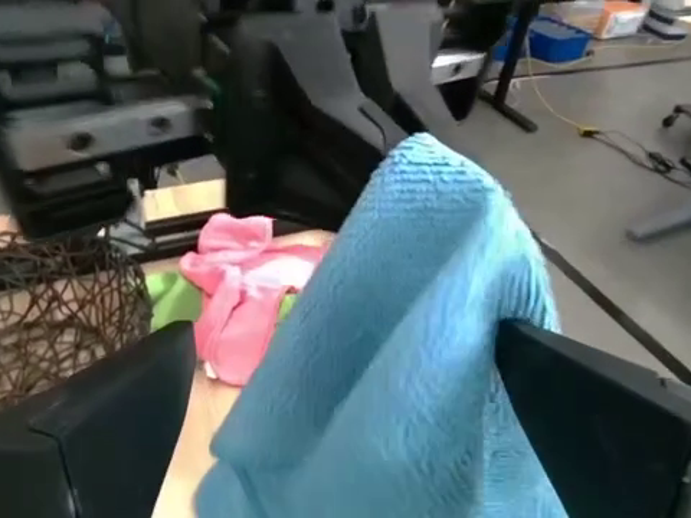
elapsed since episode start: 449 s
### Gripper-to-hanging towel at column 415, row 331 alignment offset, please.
Right by 14 millimeters, up by 2 millimeters.

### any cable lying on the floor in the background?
yes, on the right

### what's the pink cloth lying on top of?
a green cloth

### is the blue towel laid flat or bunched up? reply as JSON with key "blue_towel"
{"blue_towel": "bunched up"}

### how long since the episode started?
It's been 449 s since the episode started.

